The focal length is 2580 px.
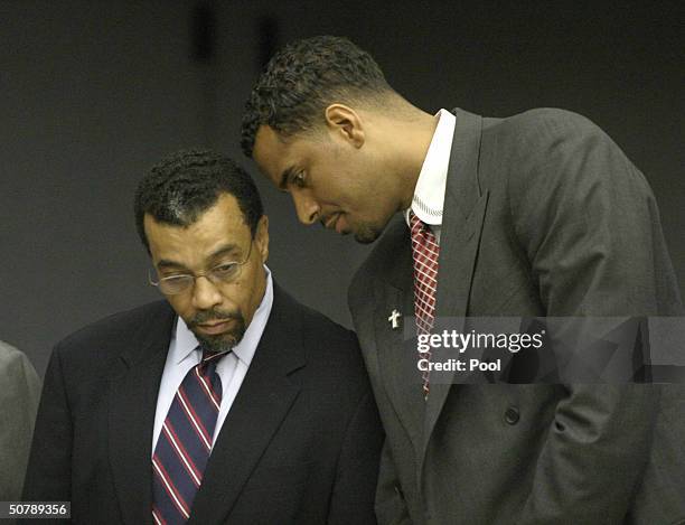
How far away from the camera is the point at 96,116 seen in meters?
8.64

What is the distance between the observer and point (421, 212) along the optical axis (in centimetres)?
473

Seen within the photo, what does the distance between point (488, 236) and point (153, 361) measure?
1.06 m

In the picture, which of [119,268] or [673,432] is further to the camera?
[119,268]

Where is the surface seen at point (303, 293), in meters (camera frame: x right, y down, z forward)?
(-0.13, 0.11, 8.97)

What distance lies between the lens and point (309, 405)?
16.8ft

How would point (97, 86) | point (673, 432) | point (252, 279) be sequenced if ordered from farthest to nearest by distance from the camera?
point (97, 86), point (252, 279), point (673, 432)

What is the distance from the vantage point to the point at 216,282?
5074 millimetres

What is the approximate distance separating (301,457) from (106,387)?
0.48 m

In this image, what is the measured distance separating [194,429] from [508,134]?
38.6 inches

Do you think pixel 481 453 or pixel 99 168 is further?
pixel 99 168

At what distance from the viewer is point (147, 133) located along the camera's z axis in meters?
8.70

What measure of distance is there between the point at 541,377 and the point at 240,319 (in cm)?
89

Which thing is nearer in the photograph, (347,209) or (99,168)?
(347,209)

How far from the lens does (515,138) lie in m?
4.47

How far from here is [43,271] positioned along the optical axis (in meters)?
8.67

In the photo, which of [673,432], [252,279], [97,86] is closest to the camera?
[673,432]

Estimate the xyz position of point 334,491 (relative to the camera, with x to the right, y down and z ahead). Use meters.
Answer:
(-0.02, 0.45, 5.01)

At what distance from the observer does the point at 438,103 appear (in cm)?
872

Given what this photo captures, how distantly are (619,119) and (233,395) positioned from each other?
3.67 m

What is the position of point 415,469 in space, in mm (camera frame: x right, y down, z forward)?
(135, 380, 4734)

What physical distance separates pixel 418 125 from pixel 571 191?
0.65m

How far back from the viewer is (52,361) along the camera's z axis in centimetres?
536
